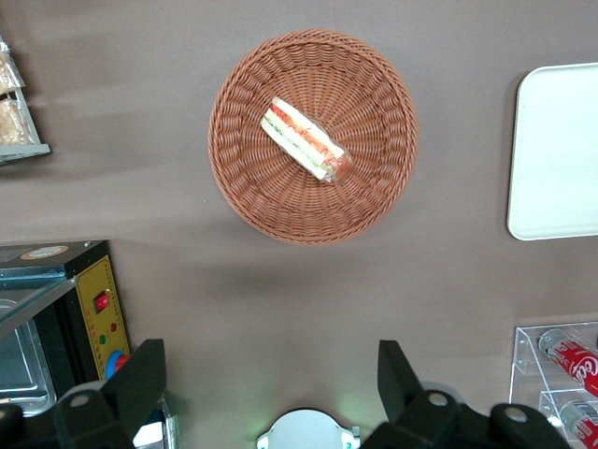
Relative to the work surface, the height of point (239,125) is 1.7 centimeters.
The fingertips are 43.1 centimeters off the work surface.
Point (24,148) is 4.9 centimeters above the work surface.
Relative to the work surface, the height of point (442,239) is 0.0 centimeters.
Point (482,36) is 0.0 centimeters above the work surface.
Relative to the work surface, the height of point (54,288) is 15.6 centimeters.
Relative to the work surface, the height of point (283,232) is 5.1 centimeters.
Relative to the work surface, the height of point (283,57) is 3.9 centimeters.
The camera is 57.4 centimeters above the work surface.
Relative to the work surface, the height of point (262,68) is 3.5 centimeters.
